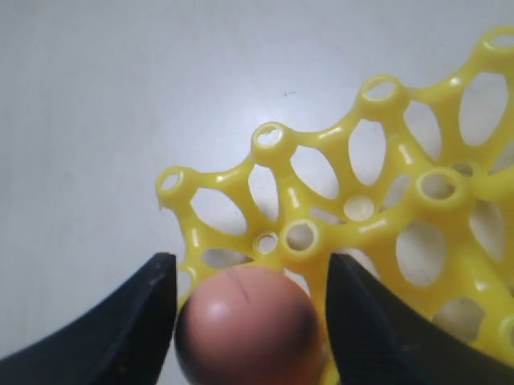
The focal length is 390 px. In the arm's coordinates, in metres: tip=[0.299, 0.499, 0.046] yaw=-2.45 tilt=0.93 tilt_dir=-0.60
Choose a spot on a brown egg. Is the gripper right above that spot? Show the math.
Brown egg: at (245, 325)
Where the gripper would land: (254, 280)
Error right in the picture ≈ 0.004 m
Error up in the picture ≈ -0.015 m
Picture right, in the arm's axes = (cos(yaw), sin(yaw)) = (cos(-2.45), sin(-2.45)) = (-0.770, -0.638)
Picture up, in the arm's axes = (-sin(yaw), cos(yaw)) = (0.638, -0.770)
Move = error right × picture right + error up × picture up = 0.004 × (-0.770, -0.638) + (-0.015) × (0.638, -0.770) = (-0.013, 0.009) m
Goal = tip + move = (0.299, 0.499) + (-0.013, 0.009) = (0.286, 0.508) m
Length of the move = √((-0.013)² + 0.009²) = 0.016 m
Lined up (within 0.02 m)? 0.016 < 0.02, so yes
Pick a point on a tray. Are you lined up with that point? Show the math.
Tray: at (401, 217)
Where the gripper would land: (254, 280)
Error right in the picture ≈ 0.047 m
Error up in the picture ≈ 0.026 m
Picture right, in the arm's axes = (cos(yaw), sin(yaw)) = (cos(-2.45), sin(-2.45)) = (-0.770, -0.638)
Picture up, in the arm's axes = (-sin(yaw), cos(yaw)) = (0.638, -0.770)
Move = error right × picture right + error up × picture up = 0.047 × (-0.770, -0.638) + 0.026 × (0.638, -0.770) = (-0.020, -0.050) m
Goal = tip + move = (0.299, 0.499) + (-0.020, -0.050) = (0.279, 0.449) m
Length of the move = √((-0.020)² + (-0.050)²) = 0.054 m
Lined up (within 0.02 m)? 0.054 ≥ 0.02, so no
